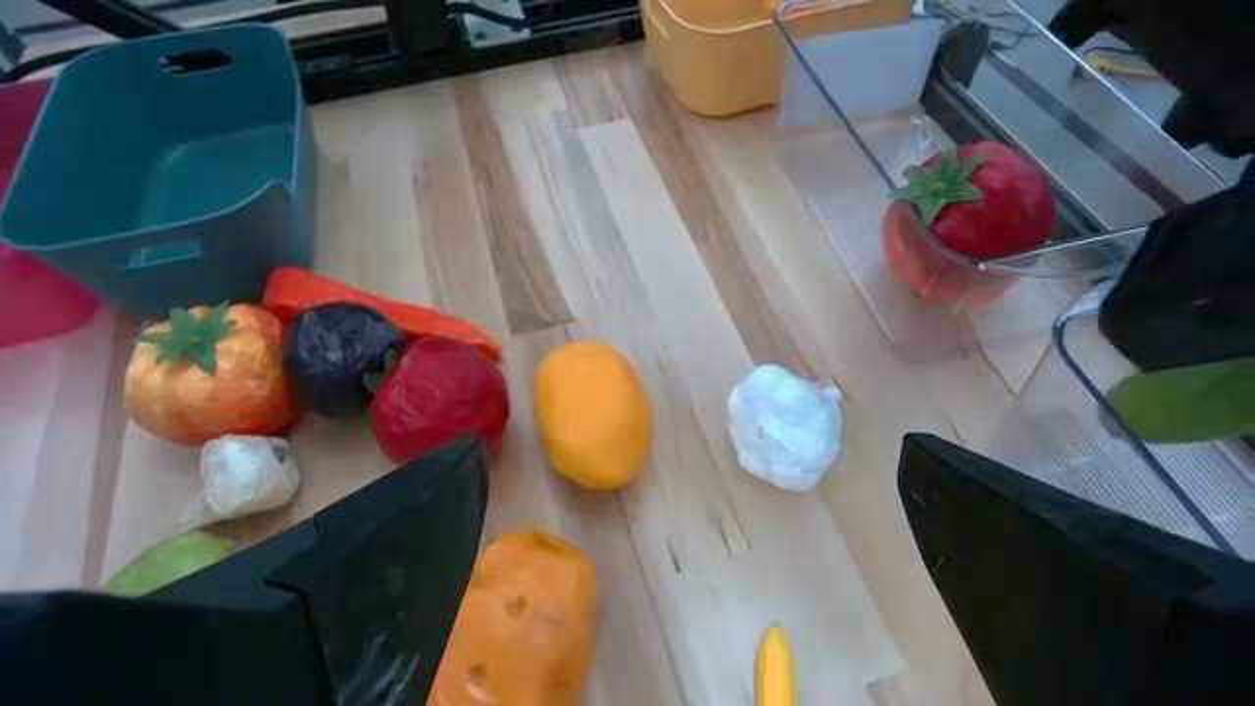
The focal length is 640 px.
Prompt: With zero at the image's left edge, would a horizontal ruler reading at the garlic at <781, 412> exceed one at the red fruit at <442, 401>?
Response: Yes.

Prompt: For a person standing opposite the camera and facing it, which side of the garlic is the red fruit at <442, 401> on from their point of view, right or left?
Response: Right.

